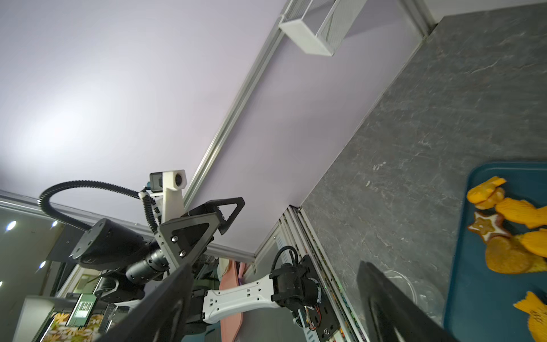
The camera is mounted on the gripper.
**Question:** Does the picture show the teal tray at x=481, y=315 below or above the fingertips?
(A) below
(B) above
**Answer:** A

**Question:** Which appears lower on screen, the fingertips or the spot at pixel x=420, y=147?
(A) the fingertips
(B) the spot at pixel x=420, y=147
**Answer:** A

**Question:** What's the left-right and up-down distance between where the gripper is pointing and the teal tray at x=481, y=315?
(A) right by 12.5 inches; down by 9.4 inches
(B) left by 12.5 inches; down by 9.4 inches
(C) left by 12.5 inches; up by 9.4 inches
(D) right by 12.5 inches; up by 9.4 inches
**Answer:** A

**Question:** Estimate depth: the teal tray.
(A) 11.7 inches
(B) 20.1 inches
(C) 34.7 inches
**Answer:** A

